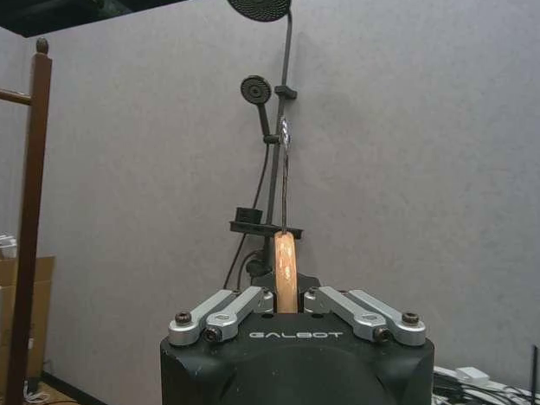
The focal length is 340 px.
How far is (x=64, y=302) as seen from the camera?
6.621 ft

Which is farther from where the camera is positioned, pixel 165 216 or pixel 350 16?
pixel 165 216

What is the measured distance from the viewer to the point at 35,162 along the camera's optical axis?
2.676 ft

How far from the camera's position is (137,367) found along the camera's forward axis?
1.73 metres

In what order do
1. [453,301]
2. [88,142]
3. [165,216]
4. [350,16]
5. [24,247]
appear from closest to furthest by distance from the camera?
1. [24,247]
2. [453,301]
3. [350,16]
4. [165,216]
5. [88,142]

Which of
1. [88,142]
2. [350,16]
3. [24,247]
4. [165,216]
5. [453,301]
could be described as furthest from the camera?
[88,142]

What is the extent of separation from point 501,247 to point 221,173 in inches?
43.79

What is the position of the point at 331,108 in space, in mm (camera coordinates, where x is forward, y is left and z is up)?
(1343, -241, 371)

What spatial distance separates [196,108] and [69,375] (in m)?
1.72

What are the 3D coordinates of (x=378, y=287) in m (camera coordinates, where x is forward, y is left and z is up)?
(1.226, -0.393, -0.310)

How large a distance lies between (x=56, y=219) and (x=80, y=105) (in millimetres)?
724

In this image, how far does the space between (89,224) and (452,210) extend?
185.3cm

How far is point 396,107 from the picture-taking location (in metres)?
1.23

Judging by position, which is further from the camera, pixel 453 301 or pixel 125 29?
pixel 125 29

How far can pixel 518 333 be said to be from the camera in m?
1.04

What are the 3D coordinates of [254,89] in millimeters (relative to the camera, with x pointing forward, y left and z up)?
(1270, 57, 423)

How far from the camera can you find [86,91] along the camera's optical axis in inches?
79.97

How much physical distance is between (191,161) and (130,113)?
0.53 meters

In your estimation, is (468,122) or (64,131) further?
(64,131)

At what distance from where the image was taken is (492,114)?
1.10m

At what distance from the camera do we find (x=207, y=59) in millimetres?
1633

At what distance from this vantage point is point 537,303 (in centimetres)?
102.1

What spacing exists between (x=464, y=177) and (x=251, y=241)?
0.84 meters
